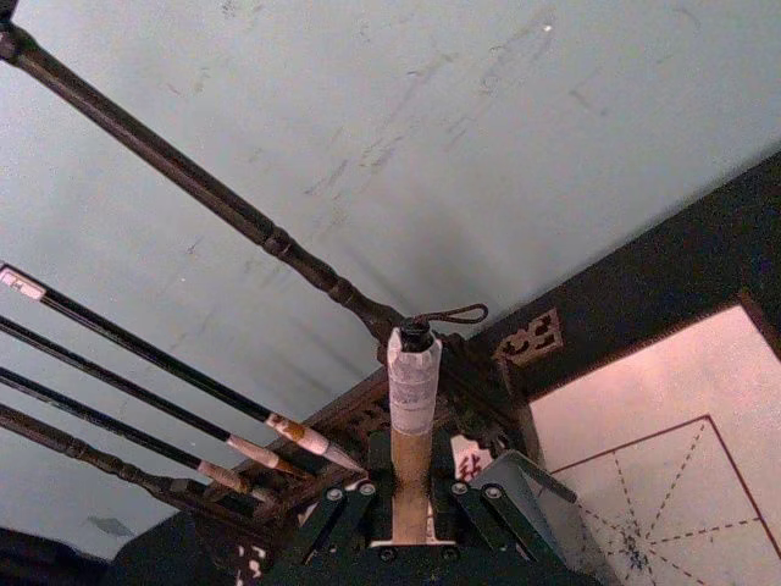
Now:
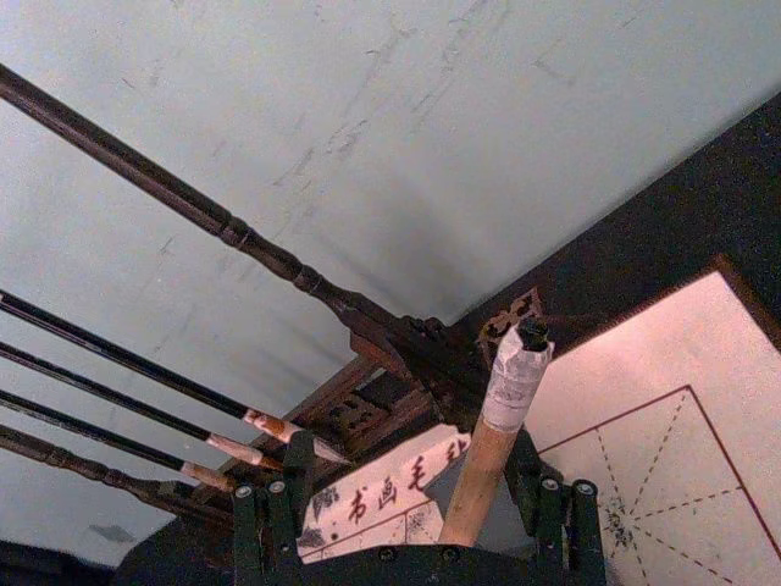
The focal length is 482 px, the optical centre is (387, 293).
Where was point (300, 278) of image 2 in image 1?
[336, 290]
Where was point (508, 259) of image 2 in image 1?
[528, 279]
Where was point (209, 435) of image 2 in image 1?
[229, 435]
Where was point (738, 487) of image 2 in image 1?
[756, 519]
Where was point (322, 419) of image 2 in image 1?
[341, 426]
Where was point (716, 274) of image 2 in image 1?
[739, 308]
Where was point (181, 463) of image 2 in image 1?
[198, 461]
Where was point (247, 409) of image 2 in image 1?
[270, 413]
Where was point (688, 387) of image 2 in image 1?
[708, 417]
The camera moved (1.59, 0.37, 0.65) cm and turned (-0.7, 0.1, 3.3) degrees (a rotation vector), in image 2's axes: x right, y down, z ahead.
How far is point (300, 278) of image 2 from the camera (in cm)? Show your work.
Match in image 1: (336, 290)
Lens distortion: small
With the camera's turn undone = (336, 290) rotated by (0.7, -0.1, -3.3) degrees = (335, 287)
Shift in x = 335 - 300 = 35 px
Pixels from centre = 335 - 387 = -52 px
Depth = (focal length * move right - pixels from centre * move ahead) / shift = (482 * 1.59 - (-52) * 0.65) / 35 = (766.38 - (-33.8)) / 35 = 800.18 / 35 = 22.9 cm
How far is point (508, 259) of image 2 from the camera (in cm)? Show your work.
Match in image 1: (528, 279)
Lens distortion: small
With the camera's turn undone = (528, 279) rotated by (0.7, -0.1, -3.3) degrees = (526, 265)
Shift in x = 526 - 508 = 18 px
Pixels from centre = 526 - 387 = 139 px
Depth = (focal length * move right - pixels from centre * move ahead) / shift = (482 * 1.59 - 139 * 0.65) / 18 = (766.38 - 90.35) / 18 = 676.03 / 18 = 37.6 cm
